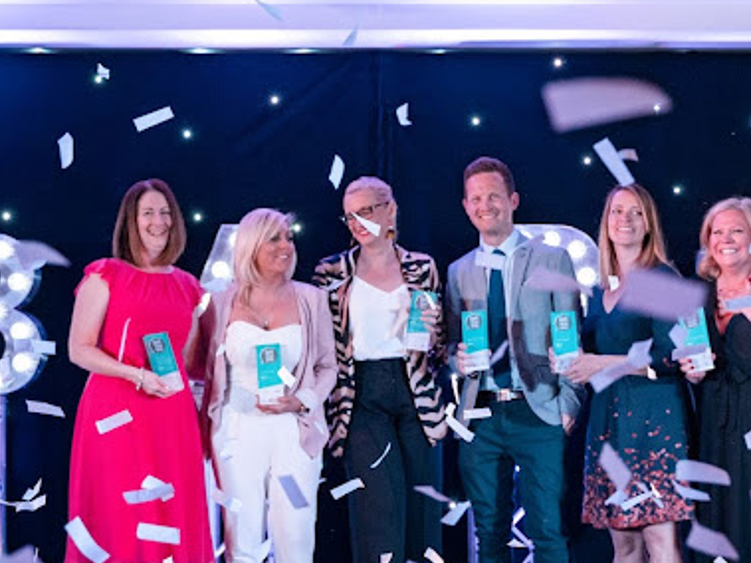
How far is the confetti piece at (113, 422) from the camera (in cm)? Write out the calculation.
Edge pixels: (96, 429), (131, 414)
True size ≈ 12.0 cm
Size in the image = √((131 - 96)² + (429 - 414)²) = 38 px
Focal length ≈ 1450 px
Distance = focal length × true size / size in the image = 1450 × 12.0 / 38 = 457.9 cm
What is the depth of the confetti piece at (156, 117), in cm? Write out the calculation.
Edge pixels: (134, 126), (172, 111)
True size ≈ 16.2 cm
Size in the image = √((172 - 134)² + (126 - 111)²) = 41 px
Distance = focal length × true size / size in the image = 1450 × 16.2 / 41 = 572.9 cm
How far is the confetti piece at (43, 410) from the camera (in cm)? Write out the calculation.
Edge pixels: (26, 405), (64, 412)
True size ≈ 15.1 cm
Size in the image = √((64 - 26)² + (412 - 405)²) = 39 px
Distance = focal length × true size / size in the image = 1450 × 15.1 / 39 = 561.4 cm
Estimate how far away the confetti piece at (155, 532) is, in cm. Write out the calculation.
Edge pixels: (136, 530), (180, 537)
True size ≈ 14.1 cm
Size in the image = √((180 - 136)² + (537 - 530)²) = 45 px
Distance = focal length × true size / size in the image = 1450 × 14.1 / 45 = 454.3 cm
